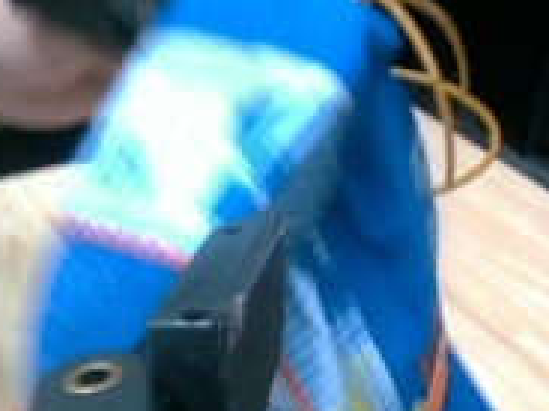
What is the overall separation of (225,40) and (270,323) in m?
0.093

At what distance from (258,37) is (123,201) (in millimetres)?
54

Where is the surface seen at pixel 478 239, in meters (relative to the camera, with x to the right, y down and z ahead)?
(0.189, 0.032, 0.578)

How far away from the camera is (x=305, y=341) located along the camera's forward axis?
0.517 feet

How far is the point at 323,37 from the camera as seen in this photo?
16.4 cm

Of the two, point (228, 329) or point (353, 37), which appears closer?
point (228, 329)

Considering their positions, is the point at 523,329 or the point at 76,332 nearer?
the point at 76,332

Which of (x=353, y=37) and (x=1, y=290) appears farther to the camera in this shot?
(x=1, y=290)

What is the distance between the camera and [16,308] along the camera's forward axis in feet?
1.665

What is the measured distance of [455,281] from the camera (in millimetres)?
529

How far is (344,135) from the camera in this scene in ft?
0.527

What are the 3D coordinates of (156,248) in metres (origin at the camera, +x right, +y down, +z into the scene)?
(-0.024, 0.009, 0.140)

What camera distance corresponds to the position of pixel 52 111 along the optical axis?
296 mm

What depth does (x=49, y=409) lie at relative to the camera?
6.4 cm

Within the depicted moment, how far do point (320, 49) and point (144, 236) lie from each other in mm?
63

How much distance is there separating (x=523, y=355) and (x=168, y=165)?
392 mm

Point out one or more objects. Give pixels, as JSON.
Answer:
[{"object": "cap", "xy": [368, 370]}]

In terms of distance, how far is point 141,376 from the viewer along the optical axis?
6.8 cm
